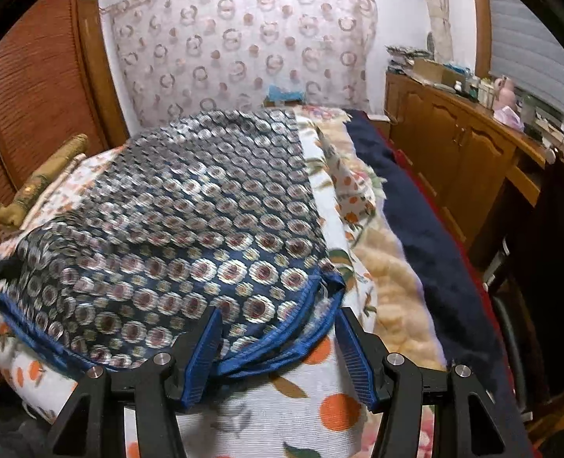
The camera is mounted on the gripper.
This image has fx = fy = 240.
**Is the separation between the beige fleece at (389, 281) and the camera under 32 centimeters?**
No.

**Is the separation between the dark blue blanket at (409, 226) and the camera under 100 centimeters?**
Yes.

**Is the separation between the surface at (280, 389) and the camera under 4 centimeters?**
No.

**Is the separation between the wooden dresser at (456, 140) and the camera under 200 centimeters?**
Yes.

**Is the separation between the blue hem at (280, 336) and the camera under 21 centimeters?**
Yes.

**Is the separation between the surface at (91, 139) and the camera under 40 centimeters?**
No.

